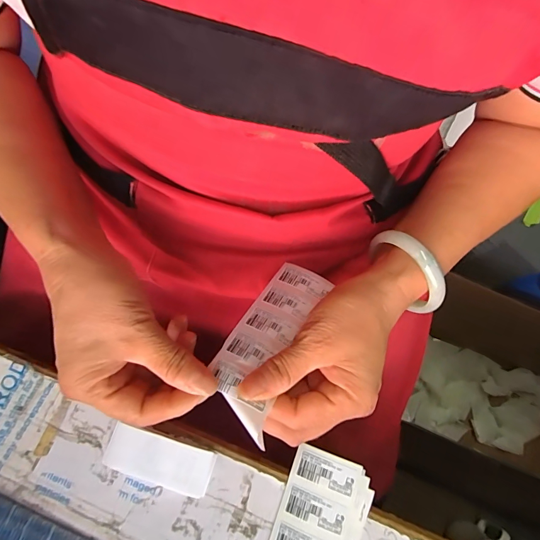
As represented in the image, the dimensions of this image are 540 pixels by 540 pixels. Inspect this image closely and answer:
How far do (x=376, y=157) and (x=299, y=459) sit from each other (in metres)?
0.233

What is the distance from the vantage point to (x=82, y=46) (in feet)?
0.577

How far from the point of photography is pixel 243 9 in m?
0.161

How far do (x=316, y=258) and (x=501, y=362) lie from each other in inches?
35.82

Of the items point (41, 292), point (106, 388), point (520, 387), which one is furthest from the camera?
point (520, 387)

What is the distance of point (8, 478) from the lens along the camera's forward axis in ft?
0.898

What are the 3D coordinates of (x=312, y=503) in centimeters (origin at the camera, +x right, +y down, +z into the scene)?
(3.1, 17.3, 26.5)

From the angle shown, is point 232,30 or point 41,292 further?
point 41,292

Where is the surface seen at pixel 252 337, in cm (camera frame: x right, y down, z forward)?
(-1.2, 4.8, 25.5)

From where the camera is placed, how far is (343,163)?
0.241 meters

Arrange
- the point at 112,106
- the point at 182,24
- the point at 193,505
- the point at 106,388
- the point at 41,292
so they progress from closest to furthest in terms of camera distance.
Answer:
the point at 182,24
the point at 106,388
the point at 112,106
the point at 193,505
the point at 41,292

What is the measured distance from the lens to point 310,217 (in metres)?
0.278

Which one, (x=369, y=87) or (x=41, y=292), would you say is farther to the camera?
(x=41, y=292)

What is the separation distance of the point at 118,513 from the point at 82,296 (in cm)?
17.8

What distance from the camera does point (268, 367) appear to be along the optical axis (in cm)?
22.6

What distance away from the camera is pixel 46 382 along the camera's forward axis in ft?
0.963

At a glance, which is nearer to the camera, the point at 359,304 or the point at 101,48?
the point at 101,48

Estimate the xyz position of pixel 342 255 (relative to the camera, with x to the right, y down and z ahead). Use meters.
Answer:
(0.065, -0.013, 0.321)

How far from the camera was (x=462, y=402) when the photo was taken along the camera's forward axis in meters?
0.968

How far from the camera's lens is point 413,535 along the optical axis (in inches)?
10.42

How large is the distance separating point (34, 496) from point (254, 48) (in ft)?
1.119

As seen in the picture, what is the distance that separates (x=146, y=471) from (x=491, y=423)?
1.002 metres

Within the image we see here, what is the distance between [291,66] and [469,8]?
84mm
